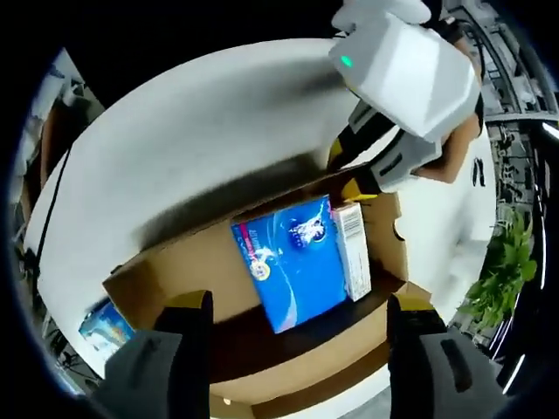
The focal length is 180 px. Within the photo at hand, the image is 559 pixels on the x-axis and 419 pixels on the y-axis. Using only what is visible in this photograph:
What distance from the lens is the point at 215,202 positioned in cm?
19.7

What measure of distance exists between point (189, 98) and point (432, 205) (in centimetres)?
49.9

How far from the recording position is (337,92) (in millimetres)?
233

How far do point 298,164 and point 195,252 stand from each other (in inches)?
6.50

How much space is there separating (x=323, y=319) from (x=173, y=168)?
9.69 inches

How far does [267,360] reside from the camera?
15.0cm

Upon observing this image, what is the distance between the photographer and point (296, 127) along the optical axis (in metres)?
0.219

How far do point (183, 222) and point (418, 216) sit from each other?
0.408m

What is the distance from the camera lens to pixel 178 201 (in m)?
0.182

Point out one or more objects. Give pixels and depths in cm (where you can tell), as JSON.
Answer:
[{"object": "box", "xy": [175, 262], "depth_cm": 18.4}, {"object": "small white carton", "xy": [354, 250], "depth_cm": 18.3}, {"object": "blue soft pack", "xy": [288, 262], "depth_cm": 16.6}, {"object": "green potted plant", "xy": [502, 278]}]

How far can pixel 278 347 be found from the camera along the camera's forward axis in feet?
0.542

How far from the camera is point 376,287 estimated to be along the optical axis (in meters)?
0.204

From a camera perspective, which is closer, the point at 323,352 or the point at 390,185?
the point at 390,185

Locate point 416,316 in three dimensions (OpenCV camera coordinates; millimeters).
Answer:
(62, 52, 66)

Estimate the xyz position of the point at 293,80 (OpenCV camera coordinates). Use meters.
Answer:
(0.003, -0.185, 0.210)

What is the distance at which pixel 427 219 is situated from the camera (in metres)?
0.333

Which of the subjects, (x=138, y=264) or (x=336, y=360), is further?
(x=336, y=360)

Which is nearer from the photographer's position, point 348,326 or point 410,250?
point 348,326
